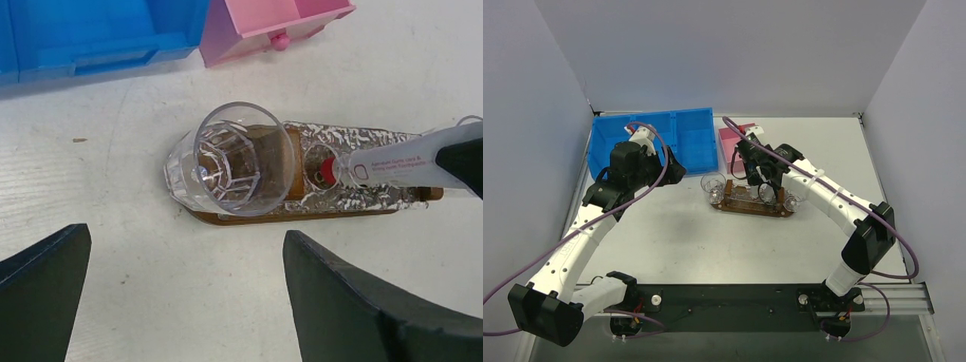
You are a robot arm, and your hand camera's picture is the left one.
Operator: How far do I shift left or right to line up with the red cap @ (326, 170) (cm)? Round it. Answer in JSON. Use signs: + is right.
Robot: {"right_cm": 11}
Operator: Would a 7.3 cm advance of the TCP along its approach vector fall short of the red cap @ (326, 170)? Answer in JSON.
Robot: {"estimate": true}
